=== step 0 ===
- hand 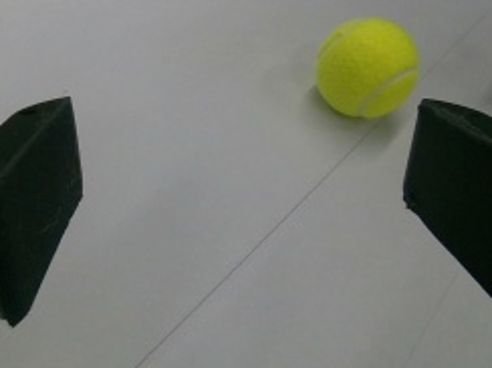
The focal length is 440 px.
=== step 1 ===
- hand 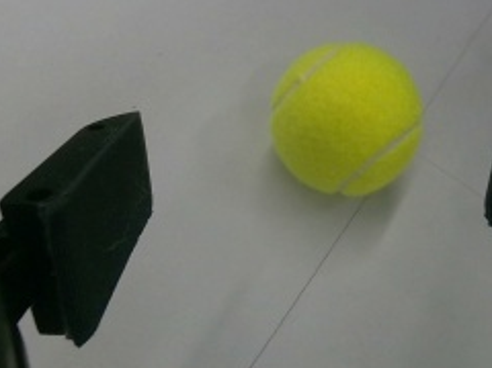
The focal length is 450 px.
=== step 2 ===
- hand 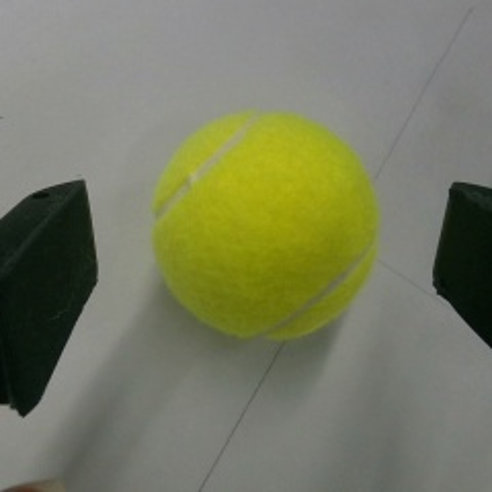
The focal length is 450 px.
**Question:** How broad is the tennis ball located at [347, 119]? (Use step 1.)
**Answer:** About 6.2cm.

